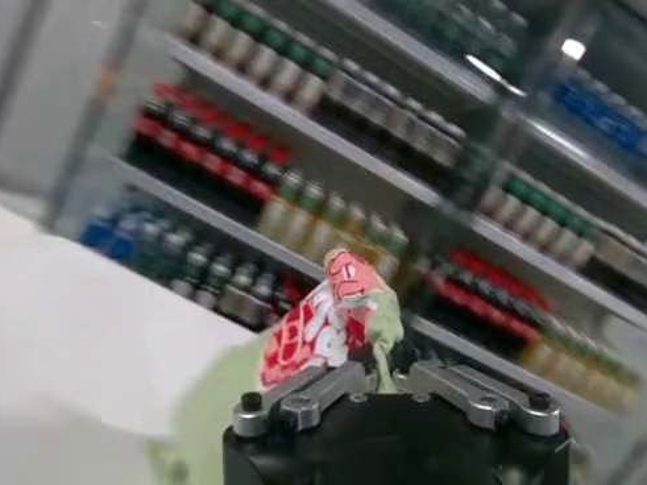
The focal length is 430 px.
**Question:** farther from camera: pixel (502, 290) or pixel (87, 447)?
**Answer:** As for pixel (502, 290) and pixel (87, 447), the farther away is pixel (502, 290).

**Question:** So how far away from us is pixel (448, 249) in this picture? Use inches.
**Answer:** Looking through the camera, pixel (448, 249) is about 47.0 inches away.

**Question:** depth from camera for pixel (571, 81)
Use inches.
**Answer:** In this image, the depth of pixel (571, 81) is roughly 49.2 inches.

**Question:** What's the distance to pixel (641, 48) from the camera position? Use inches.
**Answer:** Pixel (641, 48) is at a depth of 46.1 inches.

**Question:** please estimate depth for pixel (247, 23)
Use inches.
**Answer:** The camera sees pixel (247, 23) at a depth of 47.2 inches.

